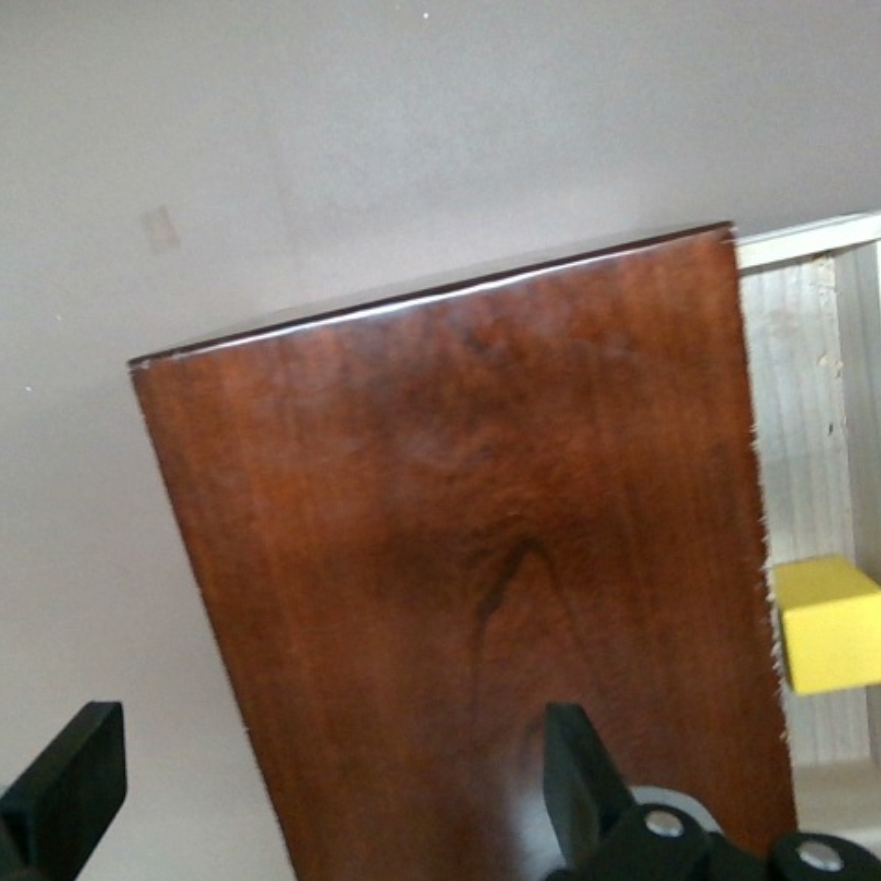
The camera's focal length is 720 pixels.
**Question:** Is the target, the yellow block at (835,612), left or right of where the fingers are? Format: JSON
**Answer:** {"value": "right"}

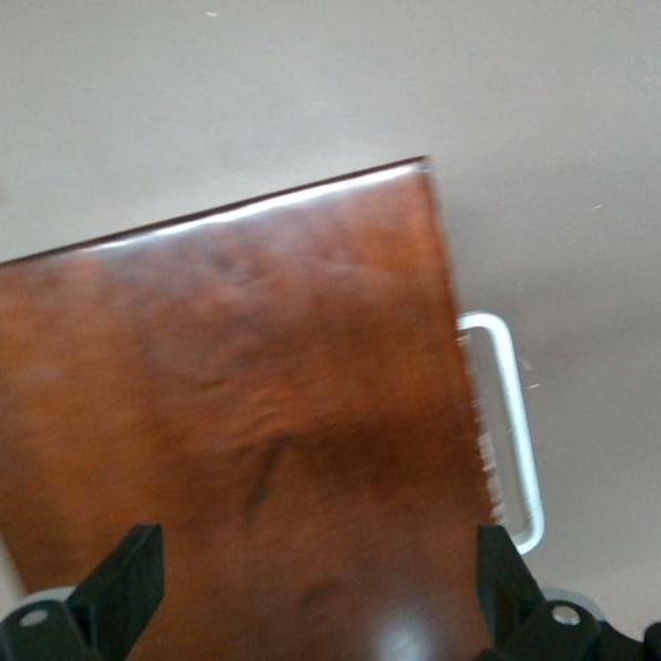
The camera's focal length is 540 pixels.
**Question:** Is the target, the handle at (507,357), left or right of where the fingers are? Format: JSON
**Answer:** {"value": "right"}

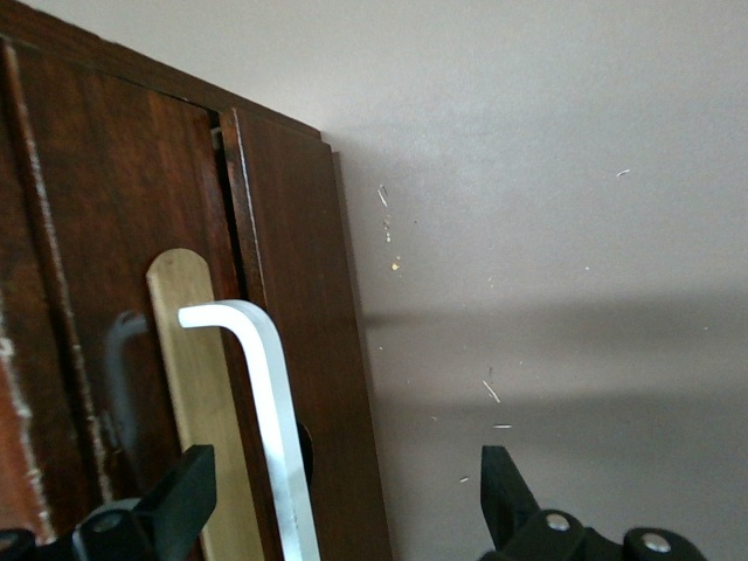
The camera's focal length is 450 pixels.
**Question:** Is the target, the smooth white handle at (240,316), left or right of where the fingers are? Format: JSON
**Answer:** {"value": "left"}

